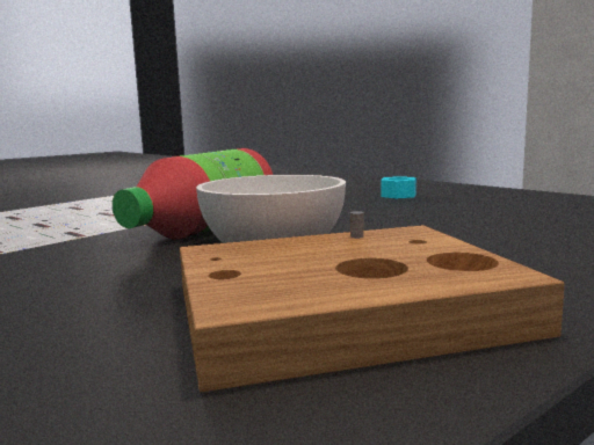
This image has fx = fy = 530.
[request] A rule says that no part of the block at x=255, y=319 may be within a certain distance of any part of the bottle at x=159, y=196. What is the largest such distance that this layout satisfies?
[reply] 9.4 centimetres.
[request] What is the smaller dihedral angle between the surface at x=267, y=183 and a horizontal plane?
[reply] 85°.
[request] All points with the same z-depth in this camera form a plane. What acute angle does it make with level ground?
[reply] 78°.
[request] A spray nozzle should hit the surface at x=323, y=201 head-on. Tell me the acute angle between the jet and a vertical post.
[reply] 84°.
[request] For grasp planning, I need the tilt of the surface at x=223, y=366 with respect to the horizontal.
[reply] 90°.
